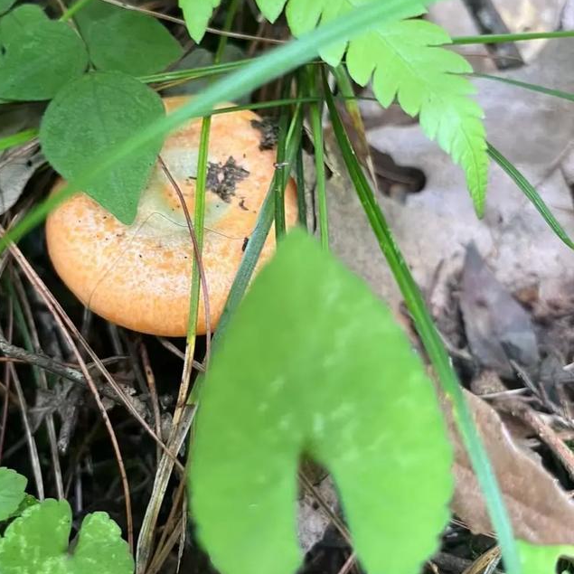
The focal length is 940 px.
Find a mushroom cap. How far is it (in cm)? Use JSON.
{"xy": [163, 231], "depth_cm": 24.1}
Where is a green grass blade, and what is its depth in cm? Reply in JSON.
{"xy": [439, 361], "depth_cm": 19.1}
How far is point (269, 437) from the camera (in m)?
0.149
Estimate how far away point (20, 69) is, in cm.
24.1
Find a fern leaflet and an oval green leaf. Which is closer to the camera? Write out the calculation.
Fern leaflet: at (427, 90), depth: about 20.5 cm
Oval green leaf: at (324, 415), depth: about 15.0 cm
Compare the depths: 15.0 < 20.5
Closer to the camera: oval green leaf
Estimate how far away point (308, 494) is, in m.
0.231
